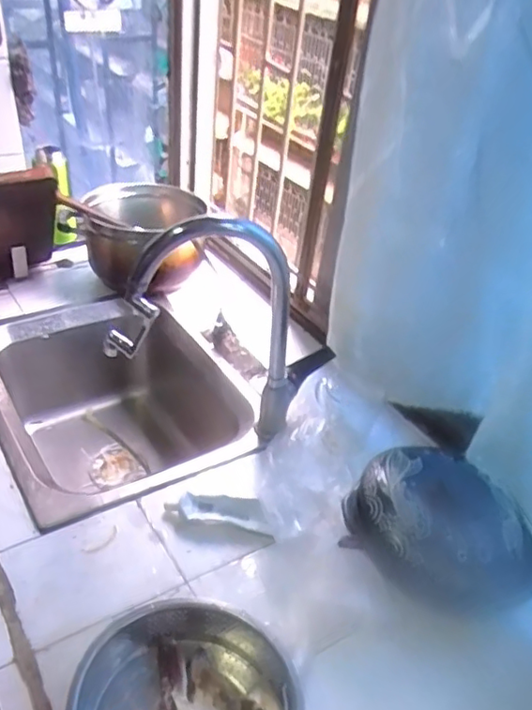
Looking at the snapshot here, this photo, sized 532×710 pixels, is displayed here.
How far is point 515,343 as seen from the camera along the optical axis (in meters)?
0.734

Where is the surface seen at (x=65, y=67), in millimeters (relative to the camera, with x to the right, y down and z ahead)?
(-383, -532, 1189)

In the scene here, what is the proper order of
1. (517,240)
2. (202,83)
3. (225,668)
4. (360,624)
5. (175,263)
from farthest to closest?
1. (202,83)
2. (175,263)
3. (517,240)
4. (360,624)
5. (225,668)

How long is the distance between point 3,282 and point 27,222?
5.51 inches

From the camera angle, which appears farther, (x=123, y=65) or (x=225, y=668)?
(x=123, y=65)

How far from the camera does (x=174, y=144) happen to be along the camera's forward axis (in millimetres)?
1411

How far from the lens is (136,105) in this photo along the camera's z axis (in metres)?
1.348

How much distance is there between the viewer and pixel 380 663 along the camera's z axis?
639 mm

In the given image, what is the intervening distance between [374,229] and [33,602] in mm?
638

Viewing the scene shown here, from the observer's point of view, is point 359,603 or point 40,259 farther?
point 40,259

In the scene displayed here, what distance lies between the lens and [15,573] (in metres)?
0.664

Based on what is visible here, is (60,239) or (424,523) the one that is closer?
(424,523)

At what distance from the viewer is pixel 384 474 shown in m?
0.712

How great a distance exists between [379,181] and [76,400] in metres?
0.696

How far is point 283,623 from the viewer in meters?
0.648

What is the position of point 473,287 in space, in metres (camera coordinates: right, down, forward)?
(0.253, -0.077, 0.776)

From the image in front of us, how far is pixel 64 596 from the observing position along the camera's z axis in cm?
65.0

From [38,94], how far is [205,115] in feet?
1.396

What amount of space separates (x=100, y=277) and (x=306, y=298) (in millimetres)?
407

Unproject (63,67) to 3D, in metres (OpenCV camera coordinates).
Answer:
(-0.381, -0.524, 1.172)

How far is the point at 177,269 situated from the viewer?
114.6 cm

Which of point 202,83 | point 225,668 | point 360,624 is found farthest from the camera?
point 202,83

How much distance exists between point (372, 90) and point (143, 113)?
76.5cm
